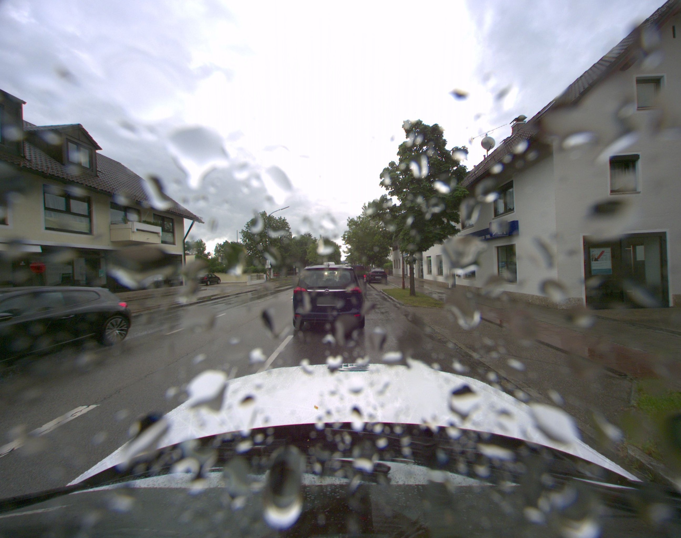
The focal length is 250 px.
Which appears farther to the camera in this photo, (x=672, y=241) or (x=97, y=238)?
(x=97, y=238)

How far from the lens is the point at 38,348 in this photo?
4237 mm

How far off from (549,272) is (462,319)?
4.00m

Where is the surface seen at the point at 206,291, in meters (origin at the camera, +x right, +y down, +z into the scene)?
(-11.52, 1.96, 21.13)

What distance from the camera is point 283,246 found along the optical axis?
40.8 m

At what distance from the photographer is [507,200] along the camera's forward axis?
1082 cm

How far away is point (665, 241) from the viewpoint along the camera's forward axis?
26.0 ft

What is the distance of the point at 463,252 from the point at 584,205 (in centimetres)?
736

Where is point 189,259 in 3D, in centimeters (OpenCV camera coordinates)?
(-2115, -111, 3463)

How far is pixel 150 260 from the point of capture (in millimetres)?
18296

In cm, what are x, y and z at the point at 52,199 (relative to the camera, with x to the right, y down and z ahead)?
(-1479, -338, 1289)

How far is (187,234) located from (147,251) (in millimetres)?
4157

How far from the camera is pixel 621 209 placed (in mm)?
7981

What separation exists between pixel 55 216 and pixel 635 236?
24.4 meters

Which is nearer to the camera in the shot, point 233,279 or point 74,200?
point 74,200

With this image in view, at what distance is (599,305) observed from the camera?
26.3 ft

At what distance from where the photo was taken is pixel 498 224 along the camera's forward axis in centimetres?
1021

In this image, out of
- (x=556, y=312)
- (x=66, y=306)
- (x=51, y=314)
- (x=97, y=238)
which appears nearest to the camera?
(x=51, y=314)

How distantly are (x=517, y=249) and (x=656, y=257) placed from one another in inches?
146

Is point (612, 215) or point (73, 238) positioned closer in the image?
point (612, 215)

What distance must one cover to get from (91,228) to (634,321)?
75.7 feet

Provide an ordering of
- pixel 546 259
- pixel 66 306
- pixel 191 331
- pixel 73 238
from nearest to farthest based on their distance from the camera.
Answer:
1. pixel 66 306
2. pixel 191 331
3. pixel 546 259
4. pixel 73 238

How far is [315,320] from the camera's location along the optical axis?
578 cm
